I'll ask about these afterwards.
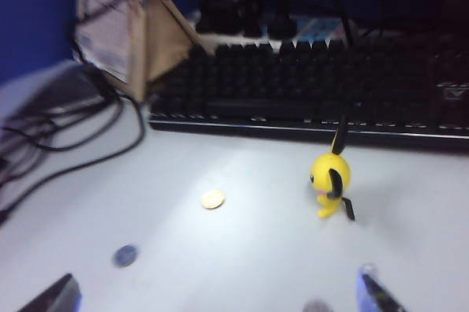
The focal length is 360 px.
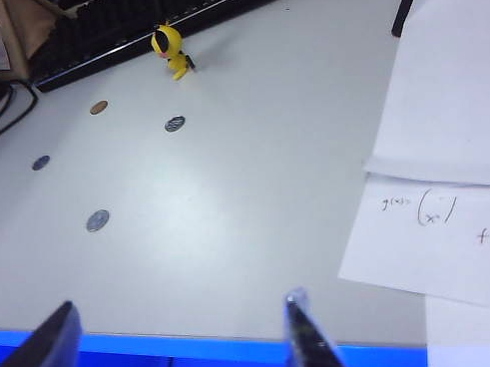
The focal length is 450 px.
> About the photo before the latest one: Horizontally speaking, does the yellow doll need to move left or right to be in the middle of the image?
left
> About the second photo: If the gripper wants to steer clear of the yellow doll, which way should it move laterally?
right
